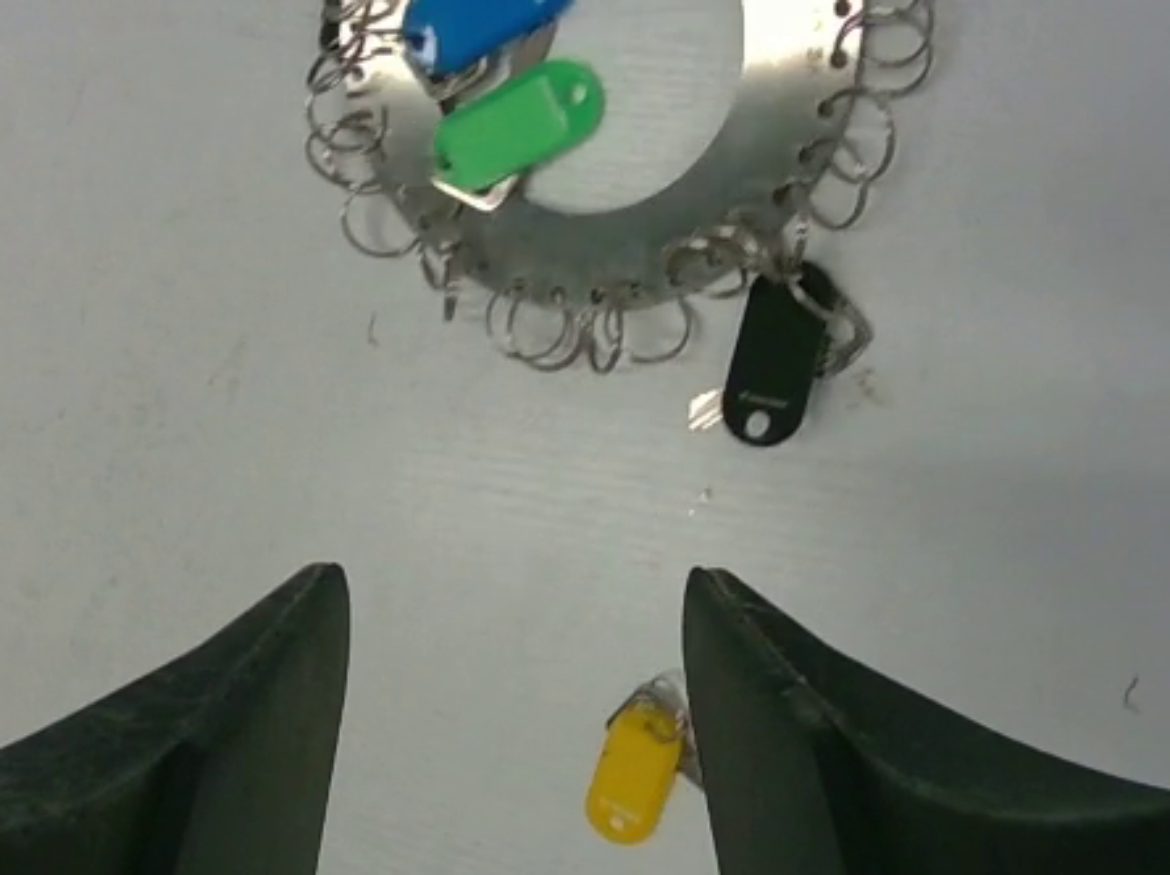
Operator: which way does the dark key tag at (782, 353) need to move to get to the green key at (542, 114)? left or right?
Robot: left
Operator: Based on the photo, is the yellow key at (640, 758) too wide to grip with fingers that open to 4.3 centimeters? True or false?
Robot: False.
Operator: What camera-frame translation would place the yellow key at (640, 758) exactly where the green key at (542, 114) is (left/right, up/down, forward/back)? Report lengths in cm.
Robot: 3.0 left, then 18.2 up, then 3.9 back
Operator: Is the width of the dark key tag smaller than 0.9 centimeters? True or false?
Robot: False.
